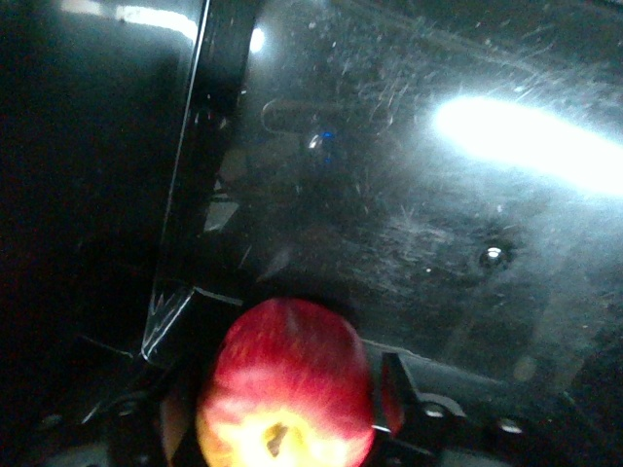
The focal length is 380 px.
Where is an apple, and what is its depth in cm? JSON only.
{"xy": [284, 401], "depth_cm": 12.2}
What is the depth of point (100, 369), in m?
0.16
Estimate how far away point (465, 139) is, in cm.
15.7
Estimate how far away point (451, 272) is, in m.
0.17
